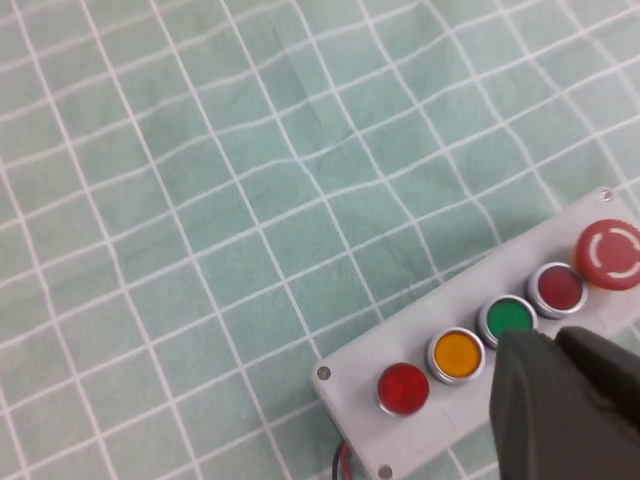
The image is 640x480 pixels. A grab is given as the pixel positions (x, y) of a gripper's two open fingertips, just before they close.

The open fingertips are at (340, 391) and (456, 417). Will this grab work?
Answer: Yes

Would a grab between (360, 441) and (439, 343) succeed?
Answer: Yes

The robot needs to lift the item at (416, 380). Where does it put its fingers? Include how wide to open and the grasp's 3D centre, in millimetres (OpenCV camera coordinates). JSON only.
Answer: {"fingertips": [[379, 347], [422, 434]], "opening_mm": 47, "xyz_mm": [44, 73, 311]}

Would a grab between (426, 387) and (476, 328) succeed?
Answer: No

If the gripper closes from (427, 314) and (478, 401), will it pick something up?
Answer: Yes

